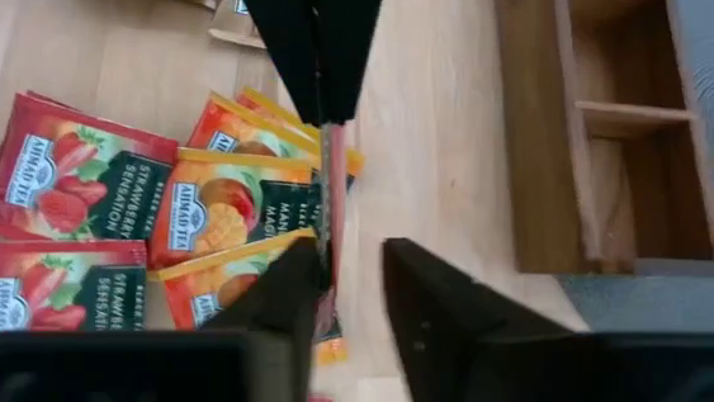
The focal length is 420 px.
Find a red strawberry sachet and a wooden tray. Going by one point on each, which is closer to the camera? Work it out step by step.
Red strawberry sachet: pixel (70, 185), depth ~ 19.2 cm
Wooden tray: pixel (608, 161), depth ~ 24.5 cm
Depths: 19.2 < 24.5
Closer to the camera: red strawberry sachet
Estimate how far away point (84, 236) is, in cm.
19.1
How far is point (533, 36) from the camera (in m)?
0.230
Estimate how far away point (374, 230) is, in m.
0.225
